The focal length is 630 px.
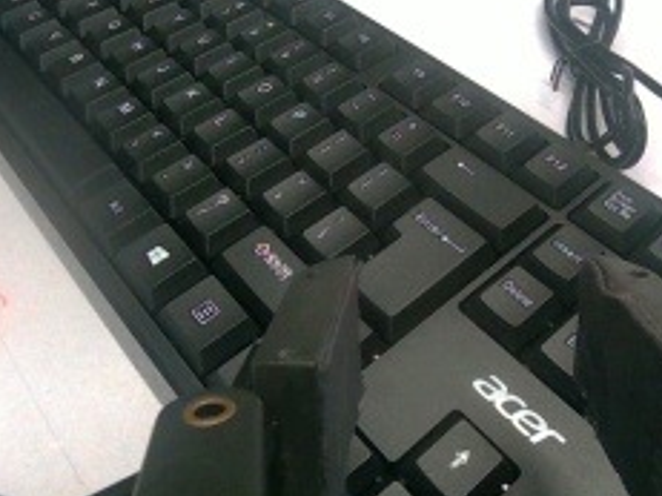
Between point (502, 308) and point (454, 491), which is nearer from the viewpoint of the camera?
point (454, 491)

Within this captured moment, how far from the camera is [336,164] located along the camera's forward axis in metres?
0.178

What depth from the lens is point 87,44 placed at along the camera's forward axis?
24.1 cm

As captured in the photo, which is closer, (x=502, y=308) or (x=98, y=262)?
(x=502, y=308)

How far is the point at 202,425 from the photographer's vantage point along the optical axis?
68mm

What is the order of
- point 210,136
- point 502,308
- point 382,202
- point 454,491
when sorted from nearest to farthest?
1. point 454,491
2. point 502,308
3. point 382,202
4. point 210,136

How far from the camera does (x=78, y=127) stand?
20.8 centimetres

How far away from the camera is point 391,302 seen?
0.148 meters

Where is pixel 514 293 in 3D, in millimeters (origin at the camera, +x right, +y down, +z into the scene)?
(44, 11, 144)

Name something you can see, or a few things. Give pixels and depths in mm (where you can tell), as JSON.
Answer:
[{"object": "keyboard", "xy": [239, 144], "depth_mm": 193}, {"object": "cable", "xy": [594, 70]}]

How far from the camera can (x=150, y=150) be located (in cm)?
19.4

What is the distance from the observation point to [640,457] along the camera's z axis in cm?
7.5

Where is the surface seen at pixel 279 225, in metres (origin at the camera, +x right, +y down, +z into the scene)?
(-0.013, -0.006, 0.171)

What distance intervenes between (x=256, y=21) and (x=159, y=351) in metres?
0.129

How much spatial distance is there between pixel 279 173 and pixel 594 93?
4.60 inches

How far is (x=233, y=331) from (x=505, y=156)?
8.8 centimetres

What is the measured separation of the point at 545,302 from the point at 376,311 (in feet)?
0.132

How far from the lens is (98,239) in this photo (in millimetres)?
178
